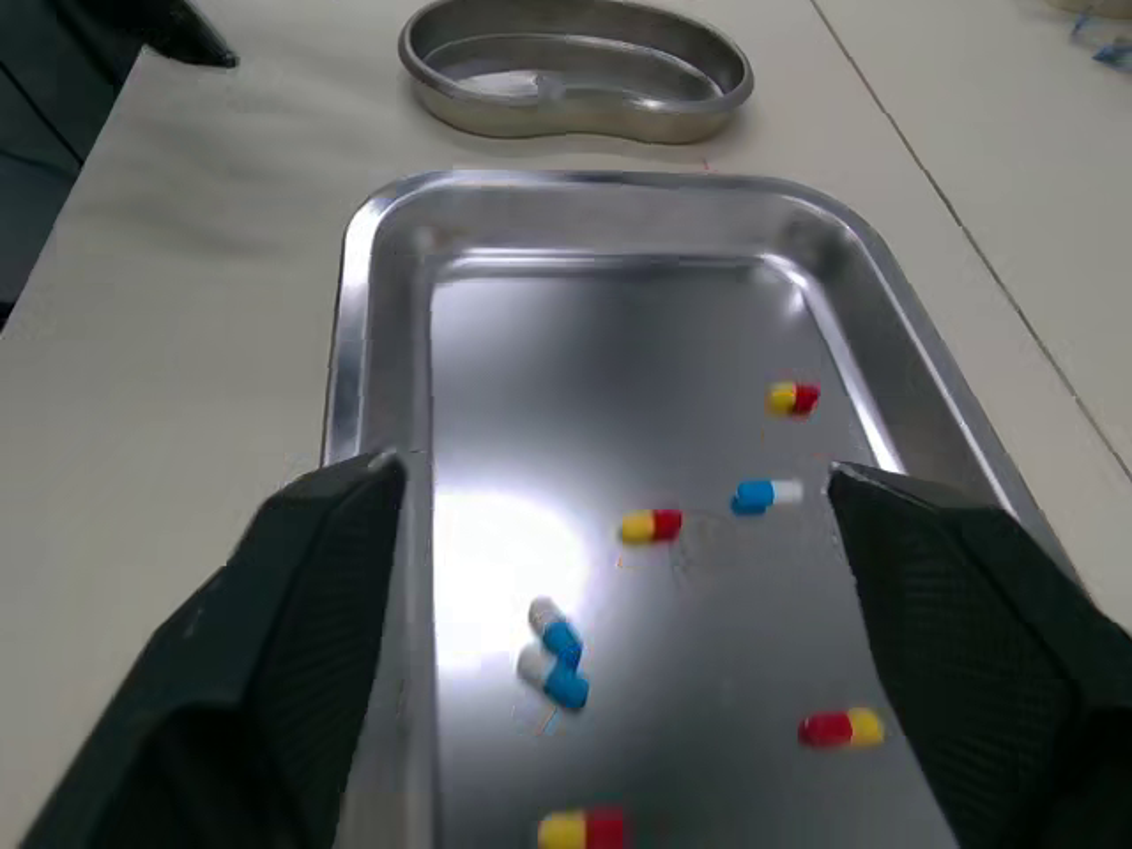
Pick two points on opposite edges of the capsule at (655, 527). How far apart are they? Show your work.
Actual size: about 2.0 cm
Opposite edges: (621, 527), (680, 527)
Size in the image = 680 - 621 = 59 px
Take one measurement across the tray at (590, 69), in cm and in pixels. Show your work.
Actual size: about 17.2 cm
Opposite edges: (406, 63), (753, 75)
Size in the image = sqrt((753 - 406)^2 + (75 - 63)^2) = 347 px
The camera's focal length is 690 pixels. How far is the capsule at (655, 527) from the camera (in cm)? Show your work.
Distance = focal length * actual size / size in the image = 690 * 2.0 / 59 = 23.4 cm
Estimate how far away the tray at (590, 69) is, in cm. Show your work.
Distance = focal length * actual size / size in the image = 690 * 17.2 / 347 = 34.2 cm
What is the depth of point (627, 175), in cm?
26.8
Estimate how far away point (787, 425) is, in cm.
26.1
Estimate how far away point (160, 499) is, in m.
0.206
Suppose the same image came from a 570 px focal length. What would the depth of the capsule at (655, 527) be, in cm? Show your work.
Distance = focal length * actual size / size in the image = 570 * 2.0 / 59 = 19.3 cm
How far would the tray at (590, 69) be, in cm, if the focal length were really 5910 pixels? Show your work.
Distance = focal length * actual size / size in the image = 5910 * 17.2 / 347 = 292.9 cm
